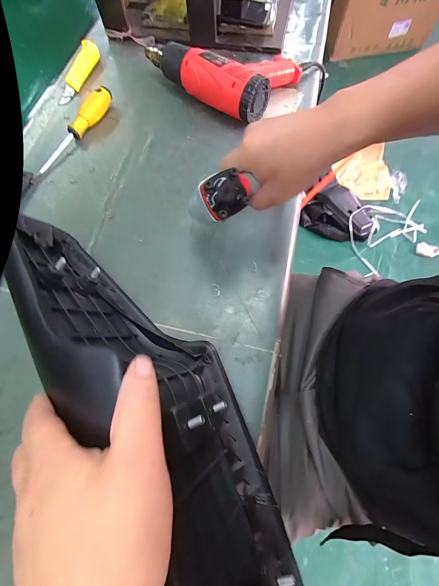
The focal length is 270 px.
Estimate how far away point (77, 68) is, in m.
0.532
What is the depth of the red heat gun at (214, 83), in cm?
50.0
